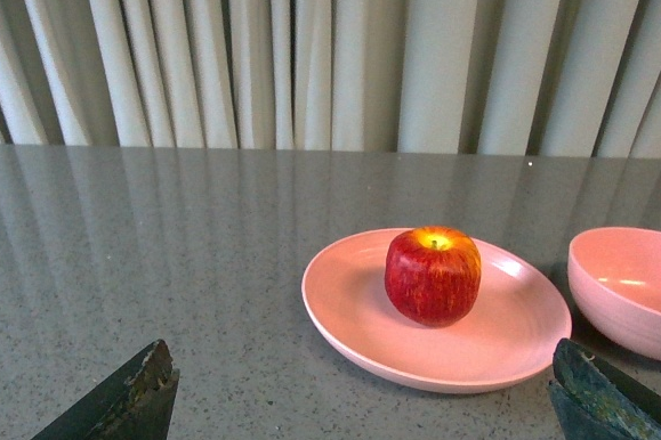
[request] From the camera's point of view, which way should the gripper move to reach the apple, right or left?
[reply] Right.
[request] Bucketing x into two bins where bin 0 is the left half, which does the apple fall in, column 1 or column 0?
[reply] Column 1.
